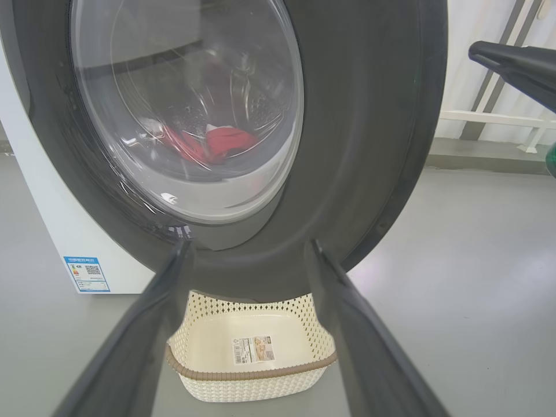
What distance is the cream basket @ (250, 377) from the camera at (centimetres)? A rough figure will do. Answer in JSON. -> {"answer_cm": 36}
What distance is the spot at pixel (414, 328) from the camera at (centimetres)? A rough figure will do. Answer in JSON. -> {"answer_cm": 63}
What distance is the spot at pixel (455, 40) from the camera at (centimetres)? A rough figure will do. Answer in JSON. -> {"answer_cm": 118}
